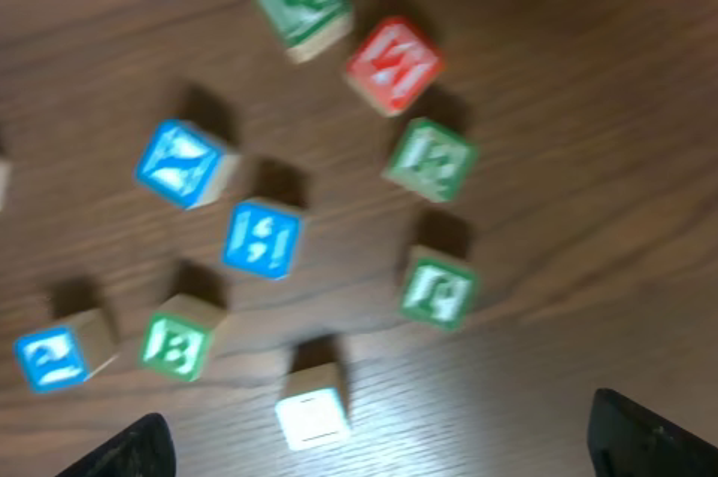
**Question:** Tearing strips off a print of this image starting at its top, which of the green block near [435, 157] or the cube near [63, 352] is torn away first?
A) the green block
B) the cube
**Answer:** A

**Question:** To line the green block near [435, 157] up vertically with the cube near [63, 352] in the picture, must the green block near [435, 157] slide to the right?
A) no
B) yes
**Answer:** A

**Question:** Suppose the green block near [435, 157] gets carried past the cube near [63, 352] to its far side. Would it go left or right across the image?
A) left
B) right
**Answer:** A

